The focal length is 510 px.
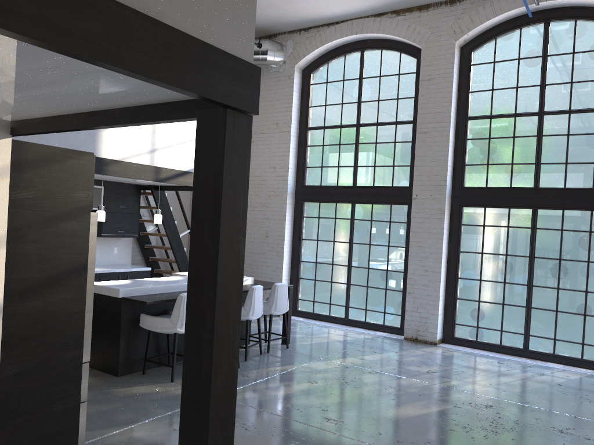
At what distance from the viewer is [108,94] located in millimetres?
2250

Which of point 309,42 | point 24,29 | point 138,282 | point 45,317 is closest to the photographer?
point 24,29

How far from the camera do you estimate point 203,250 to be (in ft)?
6.58

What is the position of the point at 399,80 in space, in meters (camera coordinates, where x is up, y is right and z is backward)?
(2.57, 1.77, -8.83)

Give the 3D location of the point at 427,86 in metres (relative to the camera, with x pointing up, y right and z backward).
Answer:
(2.31, 2.09, -8.23)

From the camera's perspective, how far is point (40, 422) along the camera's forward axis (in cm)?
343

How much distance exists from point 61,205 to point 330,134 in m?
6.70

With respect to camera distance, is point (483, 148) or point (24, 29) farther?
point (483, 148)

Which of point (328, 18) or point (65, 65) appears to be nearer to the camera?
point (65, 65)

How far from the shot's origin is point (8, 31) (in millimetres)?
1271

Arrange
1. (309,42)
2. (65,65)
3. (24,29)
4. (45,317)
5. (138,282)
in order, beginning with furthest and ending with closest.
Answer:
(309,42)
(138,282)
(45,317)
(65,65)
(24,29)

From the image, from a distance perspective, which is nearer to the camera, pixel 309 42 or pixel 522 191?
pixel 522 191

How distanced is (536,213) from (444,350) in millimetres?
2443

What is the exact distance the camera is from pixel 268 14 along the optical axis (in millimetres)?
9032

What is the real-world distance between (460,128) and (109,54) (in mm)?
7456

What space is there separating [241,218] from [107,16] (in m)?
0.87

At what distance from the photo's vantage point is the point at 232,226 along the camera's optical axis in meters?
2.02

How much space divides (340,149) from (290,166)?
0.99 meters

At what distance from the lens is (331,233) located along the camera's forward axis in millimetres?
9517

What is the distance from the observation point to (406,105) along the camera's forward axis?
8758 mm

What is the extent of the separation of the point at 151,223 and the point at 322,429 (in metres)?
6.56

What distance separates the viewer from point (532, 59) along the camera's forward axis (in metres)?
7.66

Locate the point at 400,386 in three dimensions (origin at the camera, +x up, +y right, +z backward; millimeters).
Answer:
(-1767, 1173, -5829)
